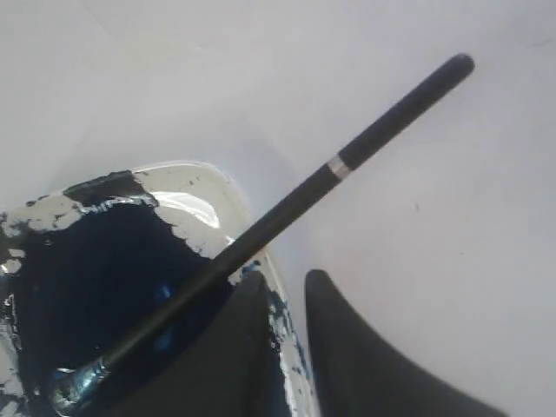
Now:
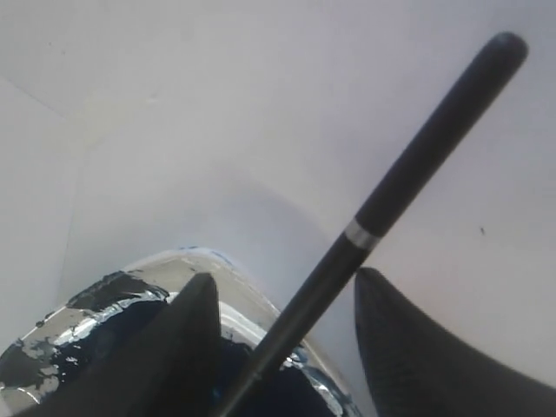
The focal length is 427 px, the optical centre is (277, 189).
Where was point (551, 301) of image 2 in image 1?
[454, 266]
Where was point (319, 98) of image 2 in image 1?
[336, 81]
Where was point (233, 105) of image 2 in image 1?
[268, 69]
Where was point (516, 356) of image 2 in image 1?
[419, 304]
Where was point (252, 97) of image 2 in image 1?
[285, 67]
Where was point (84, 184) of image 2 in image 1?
[116, 101]
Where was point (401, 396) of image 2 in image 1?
on the gripper
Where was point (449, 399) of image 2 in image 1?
on the gripper
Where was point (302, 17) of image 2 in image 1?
[342, 20]
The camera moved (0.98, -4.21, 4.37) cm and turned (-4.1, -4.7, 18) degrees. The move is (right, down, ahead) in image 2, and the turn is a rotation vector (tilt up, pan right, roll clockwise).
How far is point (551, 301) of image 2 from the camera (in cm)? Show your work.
Same point in image 1: (454, 266)
Lens distortion: small
Without the rotation = (454, 266) rotated by (4.1, 4.7, -18) degrees = (506, 172)
Shift in y = 172 − 301 = -129 px
Pixels from centre = 172 − 189 = -17 px
Depth = (focal length × move down − pixels from centre × move ahead) / shift = (427 × (-4.21) − (-17) × 4.37) / (-129) = (-1797.67 − (-74.29)) / (-129) = -1723.38 / (-129) = 13.4 cm
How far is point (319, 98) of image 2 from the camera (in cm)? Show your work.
Same point in image 1: (336, 81)
Lens distortion: small
Without the rotation = (336, 81) rotated by (4.1, 4.7, -18) degrees = (331, 28)
Shift in y = 28 − 98 = -70 px
Pixels from centre = 28 − 189 = -161 px
Depth = (focal length × move down − pixels from centre × move ahead) / shift = (427 × (-4.21) − (-161) × 4.37) / (-70) = (-1797.67 − (-703.57)) / (-70) = -1094.1 / (-70) = 15.6 cm
